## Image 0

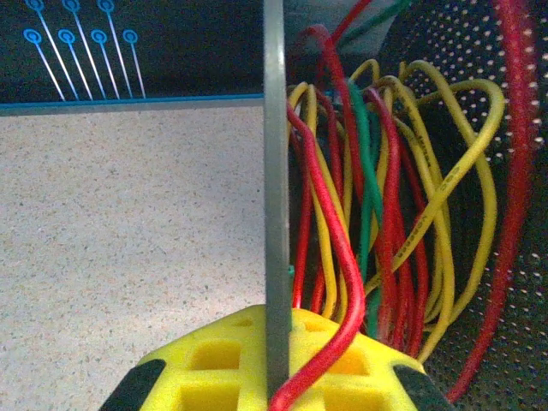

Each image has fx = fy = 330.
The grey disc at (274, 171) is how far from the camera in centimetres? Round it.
5 cm
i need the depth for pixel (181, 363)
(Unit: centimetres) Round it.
6 cm
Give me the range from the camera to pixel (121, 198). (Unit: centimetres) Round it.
39 cm
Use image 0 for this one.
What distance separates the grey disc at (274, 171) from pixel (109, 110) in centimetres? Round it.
49 cm
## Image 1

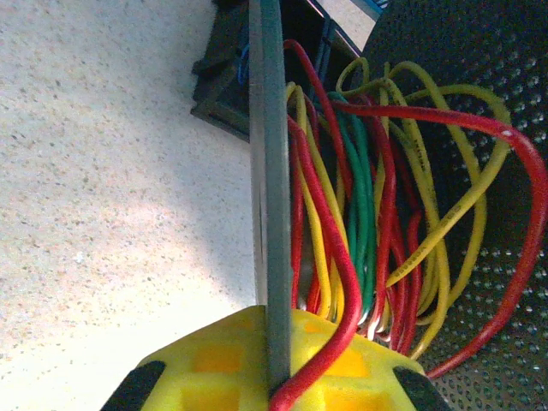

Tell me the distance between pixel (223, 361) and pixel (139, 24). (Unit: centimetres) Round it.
35 cm
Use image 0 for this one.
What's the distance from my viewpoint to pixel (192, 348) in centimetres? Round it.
7 cm
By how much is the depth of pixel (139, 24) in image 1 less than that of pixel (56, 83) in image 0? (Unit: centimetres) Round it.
13 cm
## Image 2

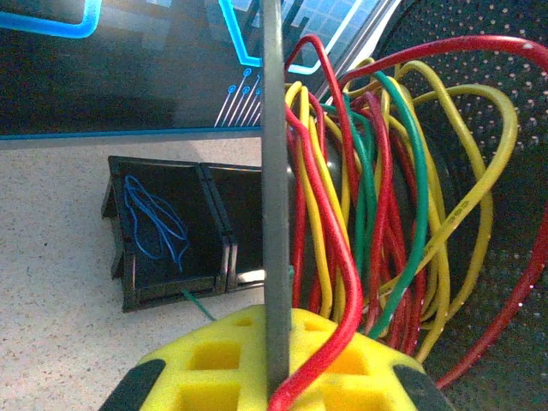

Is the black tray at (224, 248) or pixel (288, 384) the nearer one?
pixel (288, 384)
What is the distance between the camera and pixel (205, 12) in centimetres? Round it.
49 cm
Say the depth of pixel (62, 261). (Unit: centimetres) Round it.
37 cm
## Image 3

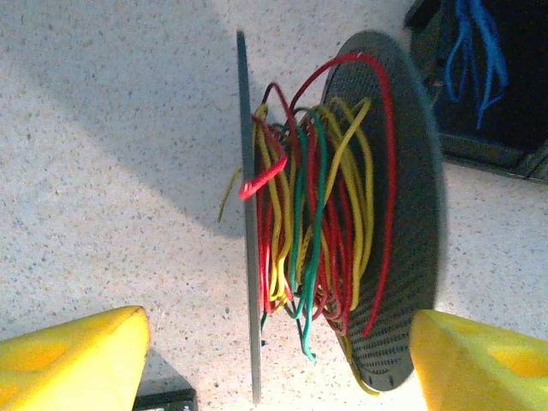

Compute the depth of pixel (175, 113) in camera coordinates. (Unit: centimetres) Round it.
31 cm
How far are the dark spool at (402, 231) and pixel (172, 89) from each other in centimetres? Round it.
26 cm
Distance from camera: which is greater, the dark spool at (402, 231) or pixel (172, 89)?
pixel (172, 89)
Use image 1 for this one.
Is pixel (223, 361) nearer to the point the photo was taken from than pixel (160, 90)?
yep
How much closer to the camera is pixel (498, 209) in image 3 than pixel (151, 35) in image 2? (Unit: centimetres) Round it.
14 cm
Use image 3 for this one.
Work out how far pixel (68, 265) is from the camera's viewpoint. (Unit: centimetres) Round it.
28 cm
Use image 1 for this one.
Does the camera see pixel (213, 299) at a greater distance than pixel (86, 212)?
yep
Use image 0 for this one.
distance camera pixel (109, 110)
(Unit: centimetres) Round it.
47 cm
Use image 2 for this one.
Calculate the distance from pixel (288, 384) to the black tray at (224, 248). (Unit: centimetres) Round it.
35 cm
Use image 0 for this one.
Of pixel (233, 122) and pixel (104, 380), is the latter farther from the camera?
nope
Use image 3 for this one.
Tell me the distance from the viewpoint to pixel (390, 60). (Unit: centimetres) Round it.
14 cm
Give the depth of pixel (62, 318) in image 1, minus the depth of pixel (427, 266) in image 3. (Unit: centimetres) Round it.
17 cm
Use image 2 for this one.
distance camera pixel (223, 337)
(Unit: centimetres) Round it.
7 cm
